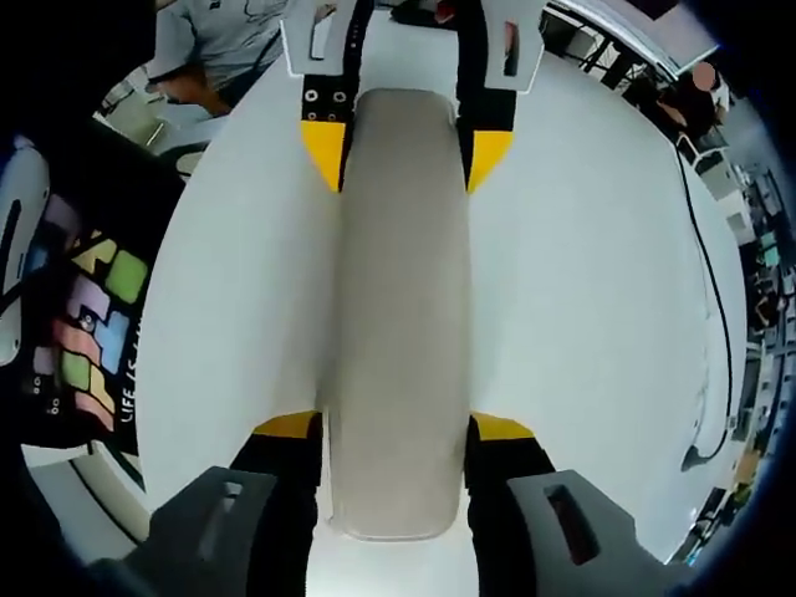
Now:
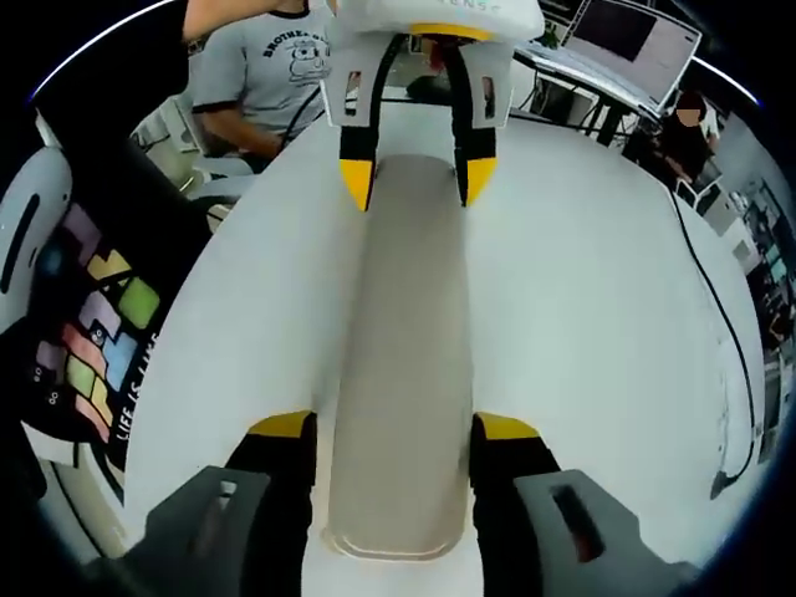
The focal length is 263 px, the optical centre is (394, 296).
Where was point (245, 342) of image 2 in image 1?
[231, 317]
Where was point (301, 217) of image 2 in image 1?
[276, 166]
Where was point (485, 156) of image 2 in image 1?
moved
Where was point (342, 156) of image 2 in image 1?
moved
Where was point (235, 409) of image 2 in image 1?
[233, 389]
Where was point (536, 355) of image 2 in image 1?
[532, 318]
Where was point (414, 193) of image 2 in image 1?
[406, 140]
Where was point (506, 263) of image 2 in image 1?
[506, 215]
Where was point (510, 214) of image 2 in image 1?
[510, 159]
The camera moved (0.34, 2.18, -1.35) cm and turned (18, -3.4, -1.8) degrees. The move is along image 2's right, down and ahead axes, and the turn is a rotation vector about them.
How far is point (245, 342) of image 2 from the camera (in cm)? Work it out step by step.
Same point in image 1: (231, 317)
Lens distortion: too large to triangulate
Estimated depth ≈ 13.8 cm
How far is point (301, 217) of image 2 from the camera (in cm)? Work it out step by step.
Same point in image 1: (276, 166)
Lens distortion: too large to triangulate
Estimated depth ≈ 18.5 cm
